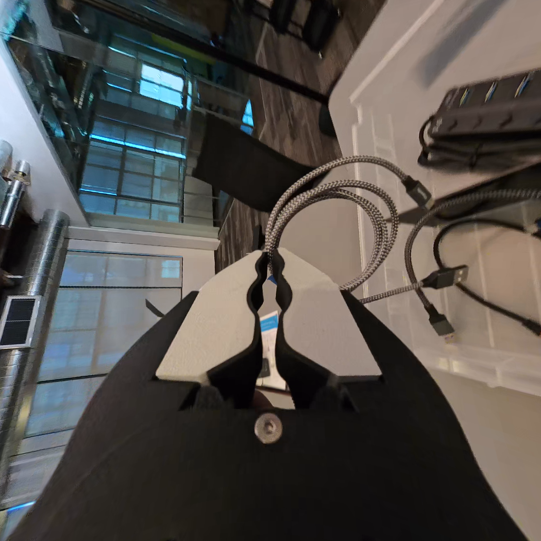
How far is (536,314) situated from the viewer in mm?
190

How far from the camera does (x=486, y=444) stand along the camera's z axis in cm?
21.5

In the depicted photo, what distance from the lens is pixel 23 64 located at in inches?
109.93

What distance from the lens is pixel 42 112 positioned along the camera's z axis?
3.178 m

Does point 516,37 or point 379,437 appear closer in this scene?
point 379,437

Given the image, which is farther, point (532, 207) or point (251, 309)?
point (532, 207)

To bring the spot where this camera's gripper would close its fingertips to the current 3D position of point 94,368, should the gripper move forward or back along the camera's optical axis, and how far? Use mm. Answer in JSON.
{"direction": "forward", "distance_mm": 3624}

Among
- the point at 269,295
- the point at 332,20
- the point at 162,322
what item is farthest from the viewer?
the point at 332,20

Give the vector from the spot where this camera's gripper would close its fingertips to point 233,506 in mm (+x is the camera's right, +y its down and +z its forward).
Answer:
(-7, 51, -103)

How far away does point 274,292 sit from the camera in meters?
0.918

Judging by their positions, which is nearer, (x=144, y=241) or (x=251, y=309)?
(x=251, y=309)

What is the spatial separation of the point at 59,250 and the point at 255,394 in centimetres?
488.6

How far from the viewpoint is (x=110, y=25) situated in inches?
135.24

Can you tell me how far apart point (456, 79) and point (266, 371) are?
3.126 feet

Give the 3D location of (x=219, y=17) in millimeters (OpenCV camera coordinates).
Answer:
(-806, -3974, 3559)

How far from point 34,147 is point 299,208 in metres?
4.086

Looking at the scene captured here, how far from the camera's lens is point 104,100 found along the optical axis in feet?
16.171

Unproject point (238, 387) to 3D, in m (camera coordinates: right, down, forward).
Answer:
(-0.010, 0.038, 0.073)

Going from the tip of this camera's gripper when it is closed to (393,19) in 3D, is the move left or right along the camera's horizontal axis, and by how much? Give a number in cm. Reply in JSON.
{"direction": "right", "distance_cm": 17.6}

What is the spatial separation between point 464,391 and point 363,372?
25.9 cm

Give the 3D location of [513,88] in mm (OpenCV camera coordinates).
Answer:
(203, -152, 189)

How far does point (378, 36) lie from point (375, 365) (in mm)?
498

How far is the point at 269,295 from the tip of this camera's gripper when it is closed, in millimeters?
824

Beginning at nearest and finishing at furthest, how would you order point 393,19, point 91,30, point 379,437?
point 379,437, point 393,19, point 91,30

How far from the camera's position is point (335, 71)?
5.474 feet

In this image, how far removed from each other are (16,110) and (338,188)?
12.344ft

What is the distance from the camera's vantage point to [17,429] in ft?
9.892
